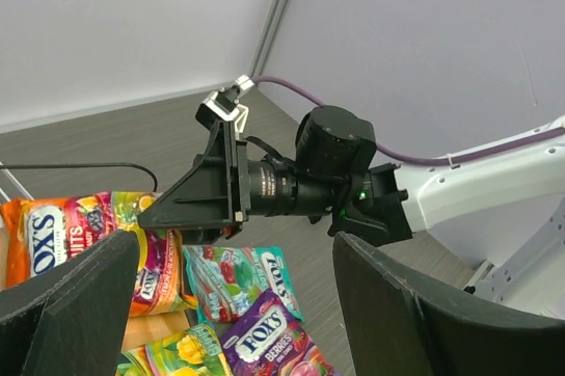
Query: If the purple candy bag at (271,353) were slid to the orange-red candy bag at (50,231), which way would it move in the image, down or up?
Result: up
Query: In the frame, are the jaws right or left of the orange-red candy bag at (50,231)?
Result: right
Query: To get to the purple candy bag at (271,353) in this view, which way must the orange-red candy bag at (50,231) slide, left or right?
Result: right
